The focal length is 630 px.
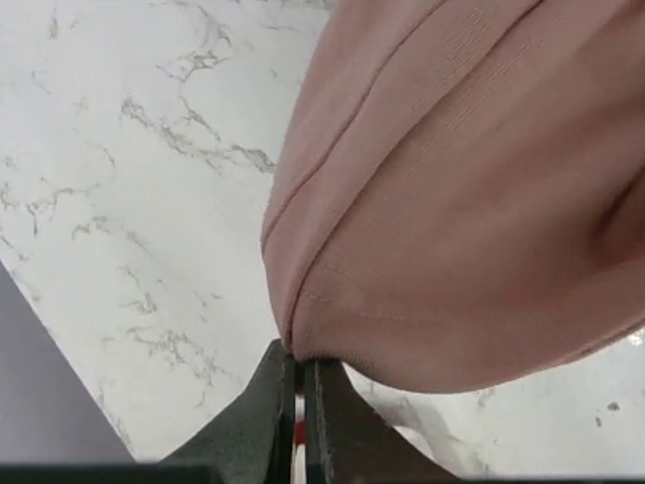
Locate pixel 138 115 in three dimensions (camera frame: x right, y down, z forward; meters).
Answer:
(-0.114, -0.078, 0.389)

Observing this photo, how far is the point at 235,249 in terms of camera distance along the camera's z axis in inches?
15.17

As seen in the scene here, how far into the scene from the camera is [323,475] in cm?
7.0

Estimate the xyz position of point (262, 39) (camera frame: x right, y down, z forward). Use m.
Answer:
(-0.032, -0.108, 0.338)

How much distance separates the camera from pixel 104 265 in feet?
1.442

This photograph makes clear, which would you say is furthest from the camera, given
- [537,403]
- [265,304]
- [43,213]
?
[43,213]

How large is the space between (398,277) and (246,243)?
0.243 metres

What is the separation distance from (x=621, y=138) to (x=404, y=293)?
8.6 centimetres

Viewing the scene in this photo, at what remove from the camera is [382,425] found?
90 millimetres

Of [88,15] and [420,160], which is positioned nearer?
[420,160]

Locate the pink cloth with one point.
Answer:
(540, 171)

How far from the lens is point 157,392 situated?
452mm

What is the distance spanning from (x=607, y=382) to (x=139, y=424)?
0.332 m

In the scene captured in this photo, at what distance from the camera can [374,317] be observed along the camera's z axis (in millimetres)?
146

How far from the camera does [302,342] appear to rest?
0.436 feet

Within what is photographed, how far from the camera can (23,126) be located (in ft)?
1.428

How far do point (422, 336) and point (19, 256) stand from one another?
41.2 cm

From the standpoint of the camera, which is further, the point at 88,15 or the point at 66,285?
the point at 66,285
